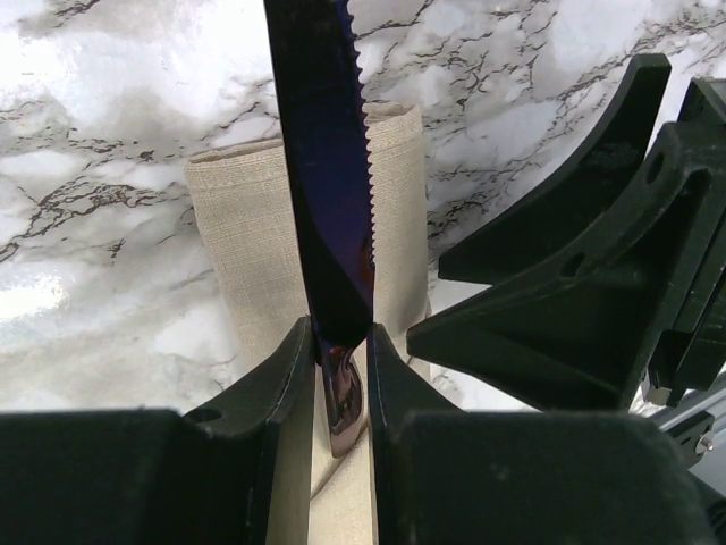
Question: Which one is farther, camera-wise: point (534, 367) or point (290, 433)? Tell me briefly.
Answer: point (534, 367)

Question: Along the viewing direction, how far away is point (700, 41)? Tell me briefly.
Answer: The camera is 25.4 cm from point (700, 41).

Question: Judging from the image, how far is point (404, 245) from point (604, 81)? Tell me briefly.
Answer: I'd say 15.4 cm.

Question: Point (56, 45) is how far from the camera? Tell me briefly.
Answer: 13.4 cm, roughly.

Question: Find the distance between point (604, 81) and the camera. Tell me briefly.
Answer: It's roughly 23.4 cm from the lens.

Question: Camera distance of point (244, 263)? Tell me briefly.
Answer: It's roughly 16.5 cm from the lens.

Question: Is point (404, 245) more distant from the camera than 40 cm?
Answer: no

